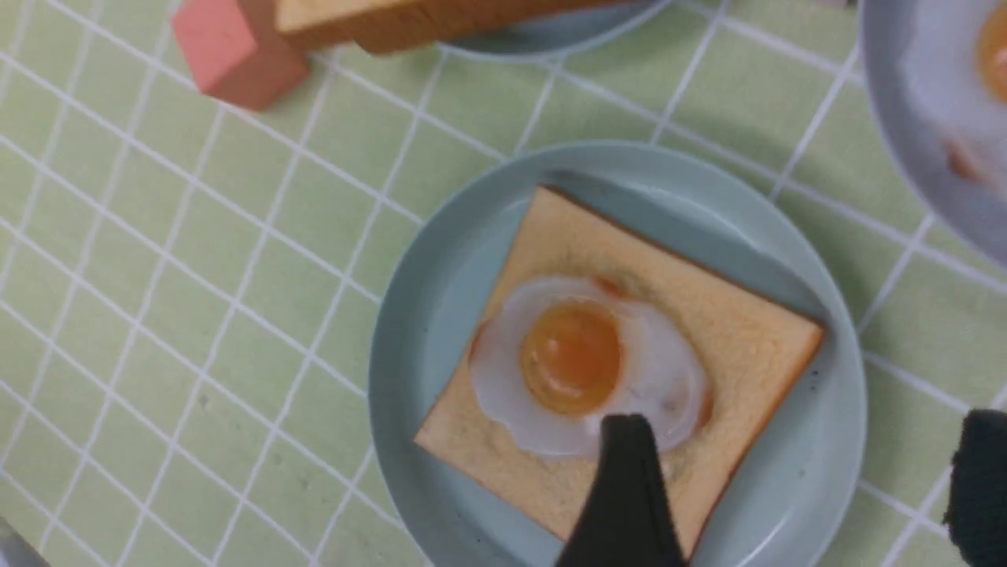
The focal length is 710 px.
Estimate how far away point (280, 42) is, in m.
0.31
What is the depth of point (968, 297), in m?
0.24
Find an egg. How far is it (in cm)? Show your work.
Location: (582, 355)
Endpoints: (470, 373), (696, 357)
Size in pixels = √((696 - 470)² + (373 - 357)²) = 227 px
Actual size ≈ 8.5 cm
Depth = focal length × actual size / size in pixels = 710 × 8.5 / 227 = 26.6 cm
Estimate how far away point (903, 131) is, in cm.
23.2
